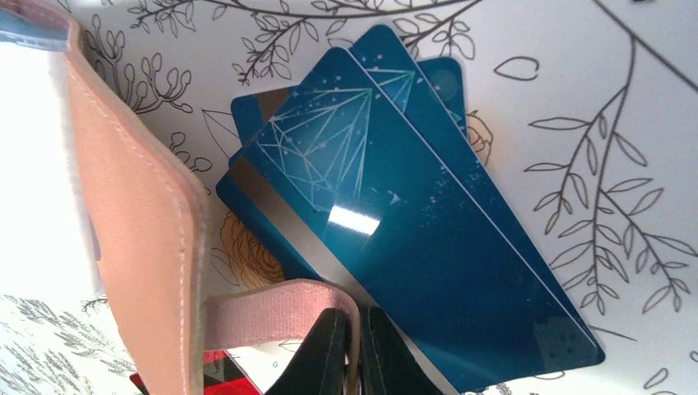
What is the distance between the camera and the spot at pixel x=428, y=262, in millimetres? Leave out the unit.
81
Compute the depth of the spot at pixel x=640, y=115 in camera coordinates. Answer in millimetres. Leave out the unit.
57
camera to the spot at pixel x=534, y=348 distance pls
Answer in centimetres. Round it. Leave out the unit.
8
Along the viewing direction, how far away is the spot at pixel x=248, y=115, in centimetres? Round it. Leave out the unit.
8
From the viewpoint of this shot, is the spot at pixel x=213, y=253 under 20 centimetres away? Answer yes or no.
yes
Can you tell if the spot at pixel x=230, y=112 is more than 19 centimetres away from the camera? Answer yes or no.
no
